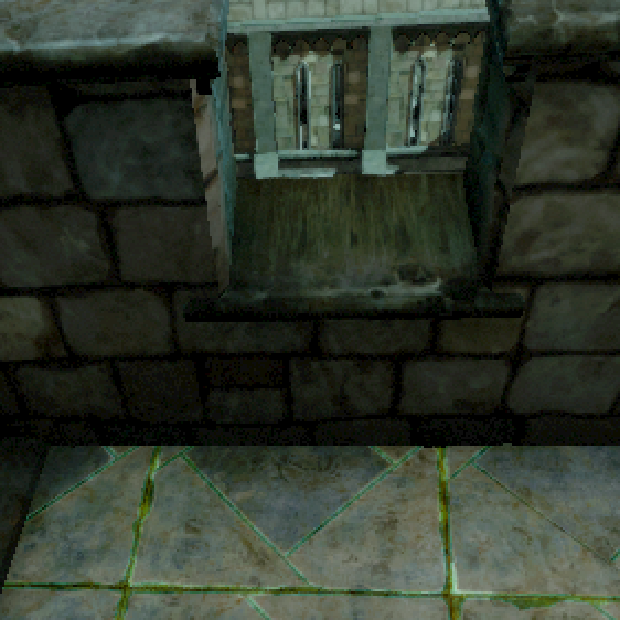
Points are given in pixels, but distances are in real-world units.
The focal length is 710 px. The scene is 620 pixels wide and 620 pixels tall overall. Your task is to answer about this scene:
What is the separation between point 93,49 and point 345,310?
1.09m

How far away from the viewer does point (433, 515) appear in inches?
105

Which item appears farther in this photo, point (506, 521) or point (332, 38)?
point (332, 38)

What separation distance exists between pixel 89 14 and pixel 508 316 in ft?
5.20

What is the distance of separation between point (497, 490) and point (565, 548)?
330 millimetres

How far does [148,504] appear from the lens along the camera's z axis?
2.73 metres

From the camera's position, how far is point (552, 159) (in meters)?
2.15

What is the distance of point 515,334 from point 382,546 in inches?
35.7

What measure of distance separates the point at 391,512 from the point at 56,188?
167 centimetres

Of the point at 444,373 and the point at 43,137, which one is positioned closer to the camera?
the point at 43,137

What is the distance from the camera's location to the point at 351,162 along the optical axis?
22370 mm

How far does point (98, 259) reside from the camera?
2361 mm

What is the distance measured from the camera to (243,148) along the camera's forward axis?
72.7ft

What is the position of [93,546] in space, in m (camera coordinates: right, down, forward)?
(-0.84, 0.92, 2.57)

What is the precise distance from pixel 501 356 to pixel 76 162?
5.23 ft

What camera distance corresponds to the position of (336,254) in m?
2.58

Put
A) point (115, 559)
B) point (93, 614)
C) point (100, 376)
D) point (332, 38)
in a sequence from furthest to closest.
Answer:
point (332, 38), point (100, 376), point (115, 559), point (93, 614)

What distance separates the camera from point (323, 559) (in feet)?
8.28

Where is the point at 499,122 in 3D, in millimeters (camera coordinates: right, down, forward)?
(564, -543, 2287)

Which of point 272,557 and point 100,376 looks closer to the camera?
point 272,557

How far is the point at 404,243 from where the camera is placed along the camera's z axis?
2607 millimetres

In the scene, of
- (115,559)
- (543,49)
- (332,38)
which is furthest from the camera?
(332,38)

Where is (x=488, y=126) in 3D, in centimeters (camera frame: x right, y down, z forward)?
(57, -56, 243)
